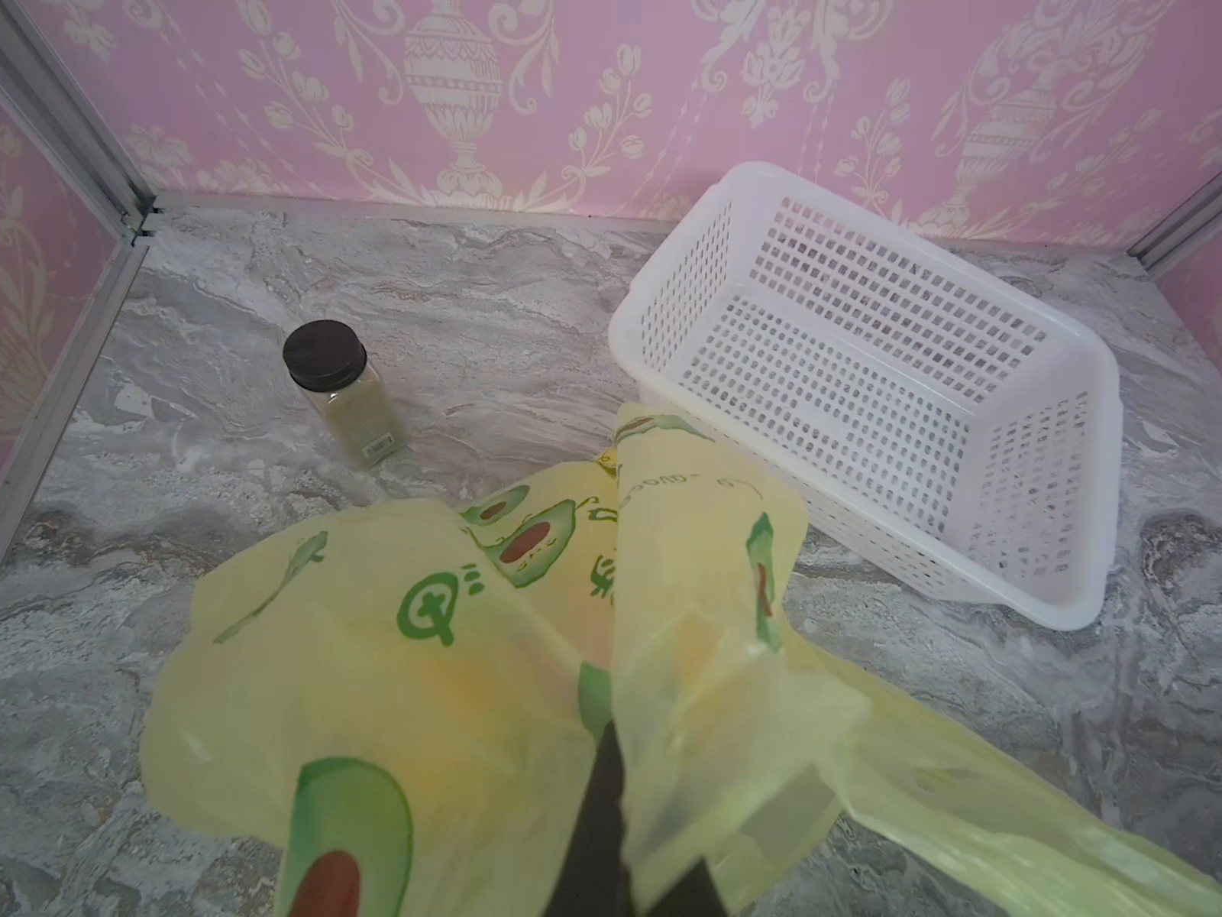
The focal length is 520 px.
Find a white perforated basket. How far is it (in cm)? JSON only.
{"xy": [900, 293], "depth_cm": 44.6}
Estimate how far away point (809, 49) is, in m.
0.454
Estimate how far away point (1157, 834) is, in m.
0.354
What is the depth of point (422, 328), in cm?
45.7
